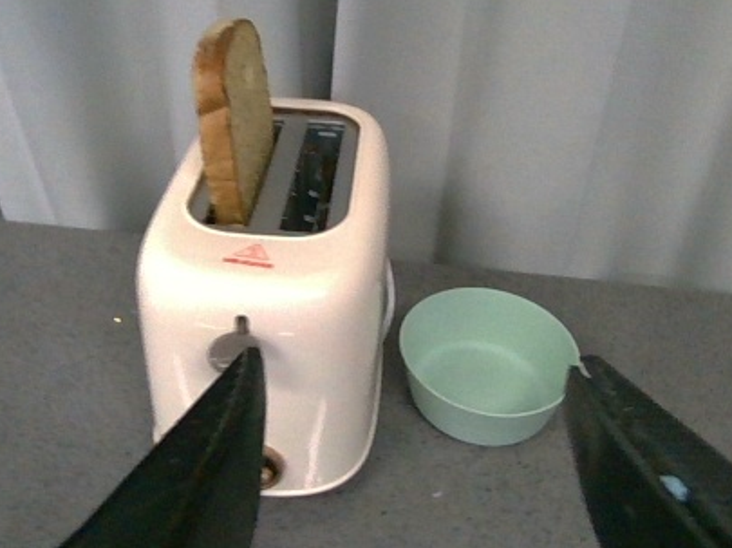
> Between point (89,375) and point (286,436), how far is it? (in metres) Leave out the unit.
0.197
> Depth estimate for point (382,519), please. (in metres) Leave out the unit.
0.435
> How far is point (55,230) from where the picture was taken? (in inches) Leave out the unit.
25.8
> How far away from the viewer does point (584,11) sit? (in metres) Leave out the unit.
0.486
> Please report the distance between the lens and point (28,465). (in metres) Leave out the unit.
0.446
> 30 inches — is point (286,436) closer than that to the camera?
Yes.
